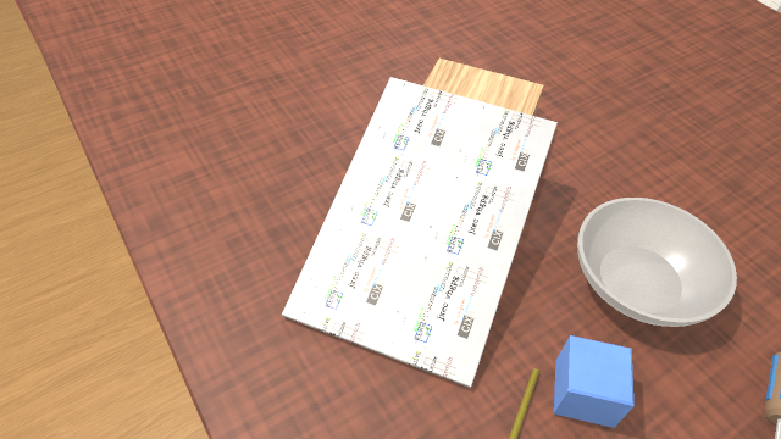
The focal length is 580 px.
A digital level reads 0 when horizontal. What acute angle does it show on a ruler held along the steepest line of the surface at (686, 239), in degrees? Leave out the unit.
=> 53
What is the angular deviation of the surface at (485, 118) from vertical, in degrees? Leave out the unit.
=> 72
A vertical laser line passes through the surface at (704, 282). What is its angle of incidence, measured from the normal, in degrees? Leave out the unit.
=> 46
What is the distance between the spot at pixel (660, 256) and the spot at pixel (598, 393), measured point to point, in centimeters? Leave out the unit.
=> 15.5
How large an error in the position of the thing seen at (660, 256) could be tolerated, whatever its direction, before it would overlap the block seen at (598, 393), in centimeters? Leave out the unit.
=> 2.9
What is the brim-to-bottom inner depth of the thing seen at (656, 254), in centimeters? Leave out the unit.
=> 3.0
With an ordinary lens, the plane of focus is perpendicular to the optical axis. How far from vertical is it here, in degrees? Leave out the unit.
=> 51
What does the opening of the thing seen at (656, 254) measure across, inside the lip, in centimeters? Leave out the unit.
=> 10.3
